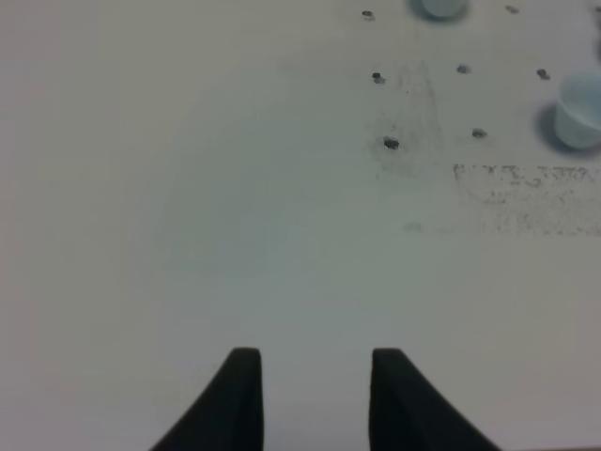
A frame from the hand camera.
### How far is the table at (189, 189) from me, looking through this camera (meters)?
0.398m

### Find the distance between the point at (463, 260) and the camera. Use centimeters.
37.7cm

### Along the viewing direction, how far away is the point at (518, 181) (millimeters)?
414mm

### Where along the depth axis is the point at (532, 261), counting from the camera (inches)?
15.0in

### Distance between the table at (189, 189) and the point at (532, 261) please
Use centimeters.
23.8cm

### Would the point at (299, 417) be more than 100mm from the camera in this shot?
Yes

